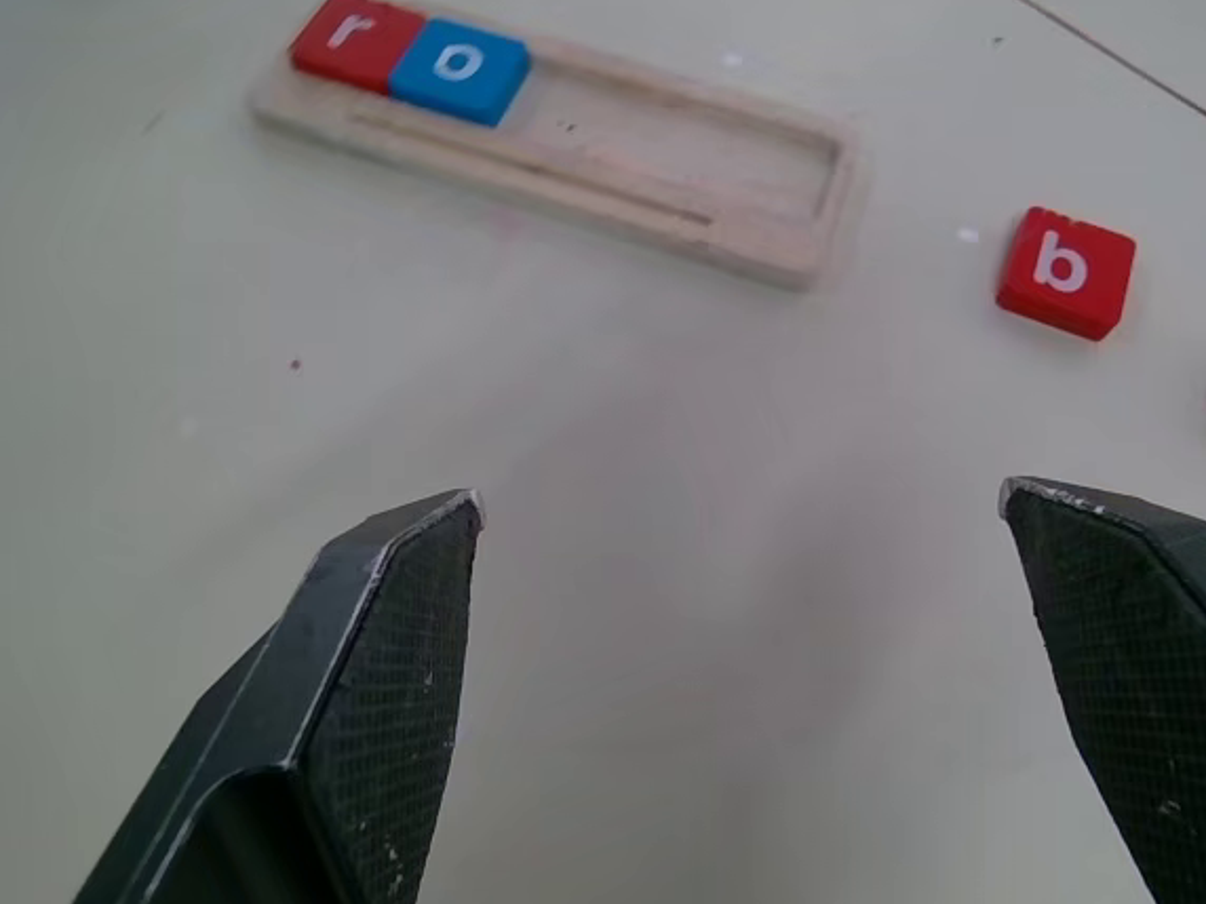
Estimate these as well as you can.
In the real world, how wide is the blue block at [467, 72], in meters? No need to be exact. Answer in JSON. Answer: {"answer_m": 0.03}
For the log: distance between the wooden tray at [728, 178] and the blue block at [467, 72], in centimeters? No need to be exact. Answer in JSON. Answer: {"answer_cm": 8}
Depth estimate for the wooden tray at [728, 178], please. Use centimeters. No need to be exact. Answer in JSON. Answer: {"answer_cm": 24}
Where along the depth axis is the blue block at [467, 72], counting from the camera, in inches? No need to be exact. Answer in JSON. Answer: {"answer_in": 9}
